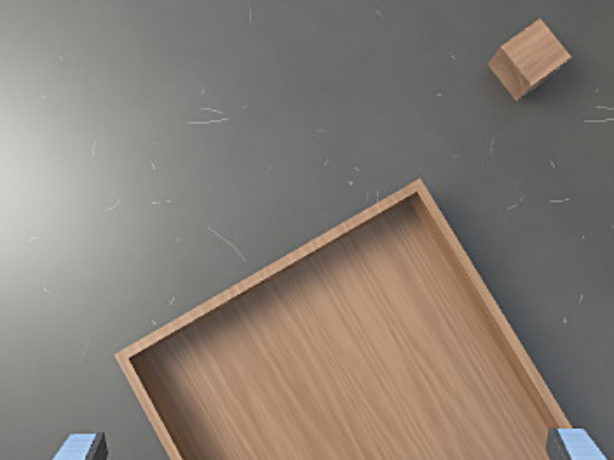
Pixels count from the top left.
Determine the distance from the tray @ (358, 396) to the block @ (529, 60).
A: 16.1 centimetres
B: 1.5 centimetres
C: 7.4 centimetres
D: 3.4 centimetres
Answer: A
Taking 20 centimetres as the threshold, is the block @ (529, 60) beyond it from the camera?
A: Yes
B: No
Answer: A
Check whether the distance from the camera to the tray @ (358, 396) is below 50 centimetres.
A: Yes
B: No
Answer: A
